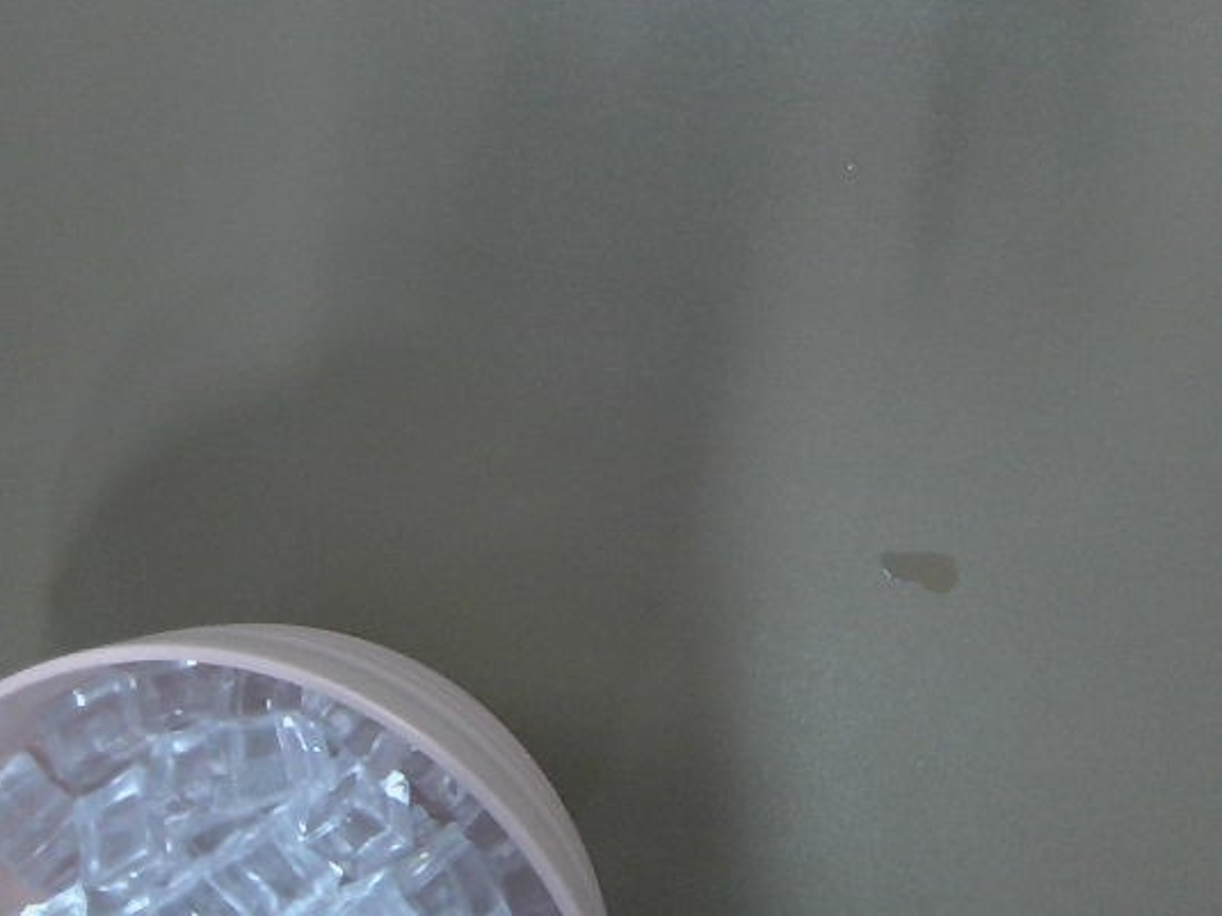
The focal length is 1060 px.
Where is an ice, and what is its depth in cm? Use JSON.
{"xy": [19, 807], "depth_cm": 28.6}
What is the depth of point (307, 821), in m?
0.279
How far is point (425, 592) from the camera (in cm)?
33.0
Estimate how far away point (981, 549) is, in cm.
30.4
